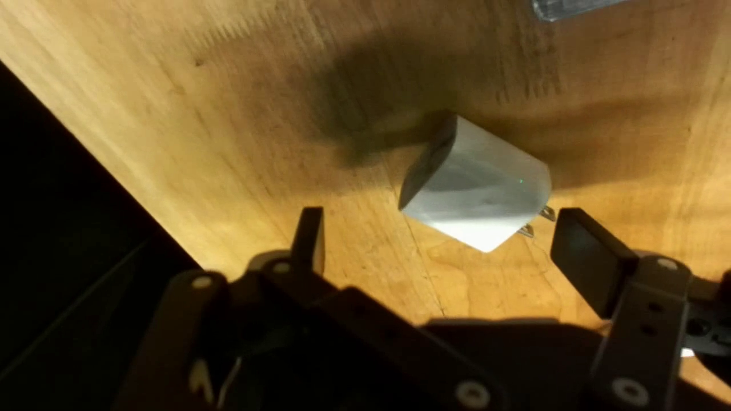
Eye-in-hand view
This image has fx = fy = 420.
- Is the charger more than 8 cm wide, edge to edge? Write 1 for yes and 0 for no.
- 0
